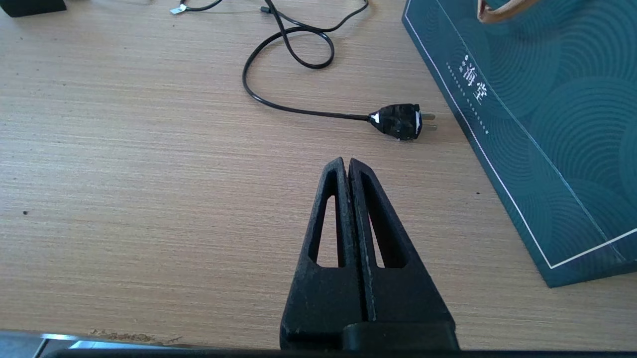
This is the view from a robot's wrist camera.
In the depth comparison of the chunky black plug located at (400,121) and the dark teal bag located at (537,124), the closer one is the dark teal bag.
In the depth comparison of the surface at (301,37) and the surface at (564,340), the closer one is the surface at (564,340).
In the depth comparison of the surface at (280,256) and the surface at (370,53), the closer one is the surface at (280,256).
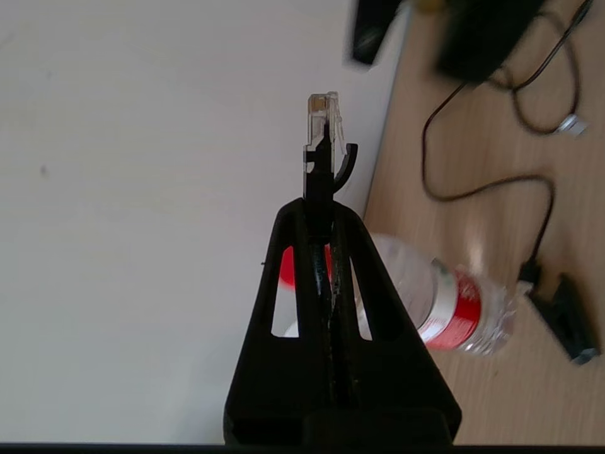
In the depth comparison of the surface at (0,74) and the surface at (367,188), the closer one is the surface at (0,74).
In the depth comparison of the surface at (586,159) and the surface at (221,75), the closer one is the surface at (586,159).
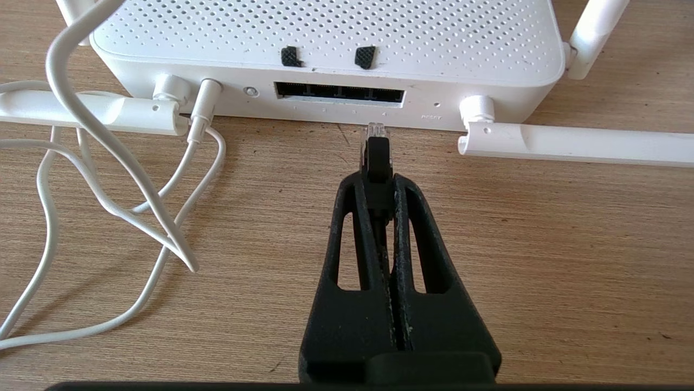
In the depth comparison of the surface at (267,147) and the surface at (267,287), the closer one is the surface at (267,287).
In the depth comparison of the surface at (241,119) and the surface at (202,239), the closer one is the surface at (202,239).
